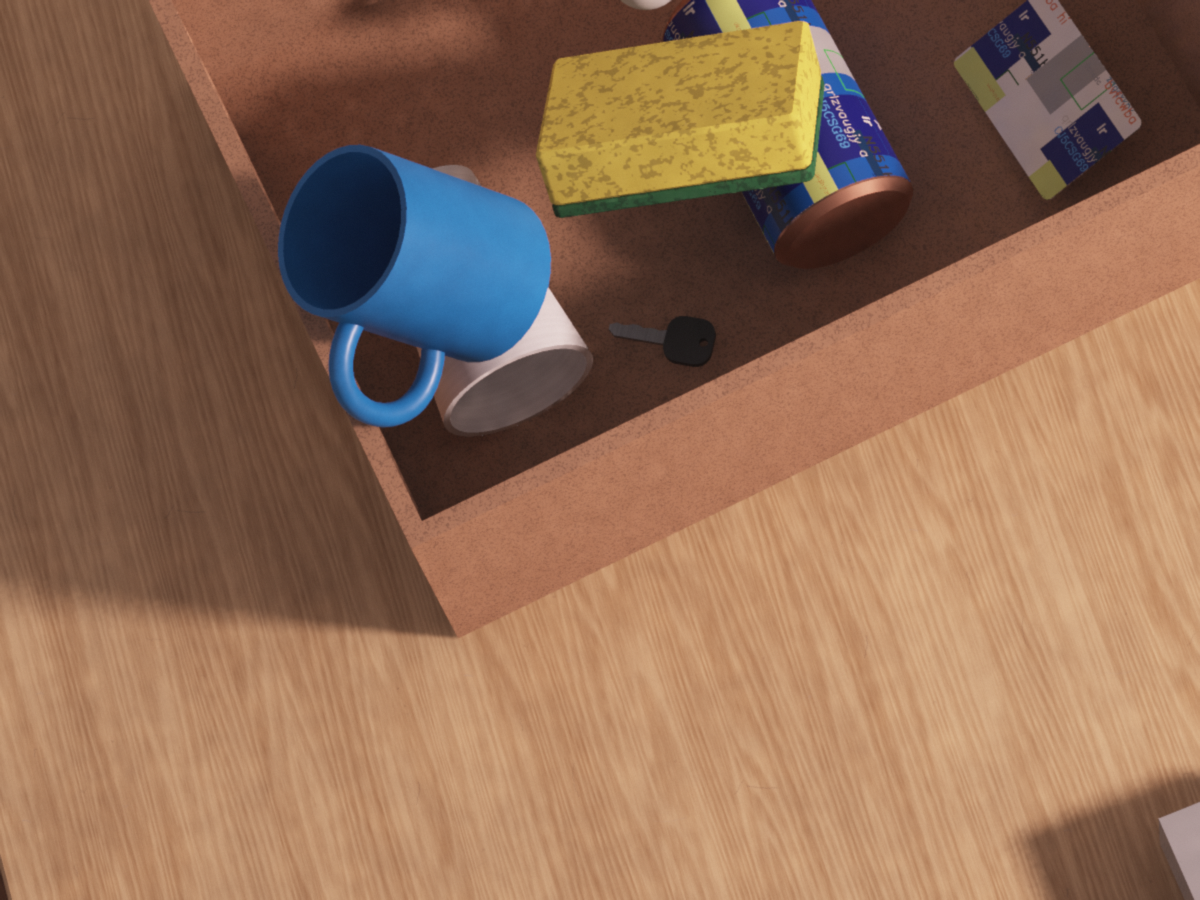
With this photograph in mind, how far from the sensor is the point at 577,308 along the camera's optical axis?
1.968 metres

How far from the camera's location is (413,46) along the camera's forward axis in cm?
202.2

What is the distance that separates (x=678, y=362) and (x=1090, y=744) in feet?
0.809

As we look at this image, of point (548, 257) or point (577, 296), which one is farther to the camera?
point (577, 296)

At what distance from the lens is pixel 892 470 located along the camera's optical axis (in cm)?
192.7

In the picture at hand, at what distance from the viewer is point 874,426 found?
1.923 meters

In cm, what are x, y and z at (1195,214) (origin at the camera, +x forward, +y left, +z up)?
(187.1, -24.8, 9.8)

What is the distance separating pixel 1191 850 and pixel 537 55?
0.475 meters

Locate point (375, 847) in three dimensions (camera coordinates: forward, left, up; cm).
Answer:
(189.9, 9.5, -16.8)

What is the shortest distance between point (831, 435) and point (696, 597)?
0.090 meters

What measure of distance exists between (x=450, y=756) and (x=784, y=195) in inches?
10.92

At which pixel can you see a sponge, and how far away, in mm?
[681,120], 1863 mm

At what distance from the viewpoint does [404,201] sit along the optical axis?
1.787m

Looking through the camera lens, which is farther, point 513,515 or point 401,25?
point 401,25

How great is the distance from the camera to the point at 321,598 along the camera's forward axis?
1.941 meters

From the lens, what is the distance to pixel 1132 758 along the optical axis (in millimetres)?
1870

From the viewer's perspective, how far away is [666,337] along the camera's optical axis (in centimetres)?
195.4

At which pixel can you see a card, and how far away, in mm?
(1047, 94), 1956 mm

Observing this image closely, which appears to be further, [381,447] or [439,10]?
[439,10]
